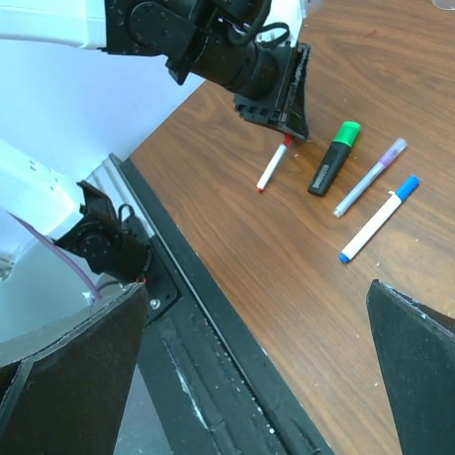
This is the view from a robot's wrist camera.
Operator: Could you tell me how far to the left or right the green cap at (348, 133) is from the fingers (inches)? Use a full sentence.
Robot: The arm's lateral step to align the jaws with the green cap at (348, 133) is 4.5 in to the right.
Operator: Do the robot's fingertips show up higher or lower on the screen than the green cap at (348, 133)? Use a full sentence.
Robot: The robot's fingertips are lower in the 2D image.
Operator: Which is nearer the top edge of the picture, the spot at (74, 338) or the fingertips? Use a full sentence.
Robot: The fingertips are closer to the top edge than the spot at (74, 338).
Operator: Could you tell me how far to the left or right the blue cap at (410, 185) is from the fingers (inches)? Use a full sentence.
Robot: The arm's lateral step to align the jaws with the blue cap at (410, 185) is 6.6 in to the right.
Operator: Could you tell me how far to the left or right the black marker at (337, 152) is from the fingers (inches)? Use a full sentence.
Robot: The arm's lateral step to align the jaws with the black marker at (337, 152) is 3.9 in to the right.
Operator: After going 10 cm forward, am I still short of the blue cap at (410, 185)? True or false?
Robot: true
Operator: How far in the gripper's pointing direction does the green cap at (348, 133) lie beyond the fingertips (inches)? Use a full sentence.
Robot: The approach-axis offset between the TCP and the green cap at (348, 133) is 13.2 in.
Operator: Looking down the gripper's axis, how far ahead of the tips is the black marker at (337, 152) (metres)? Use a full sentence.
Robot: The fingertips would draw level with the black marker at (337, 152) after a forward move of 0.314 m.
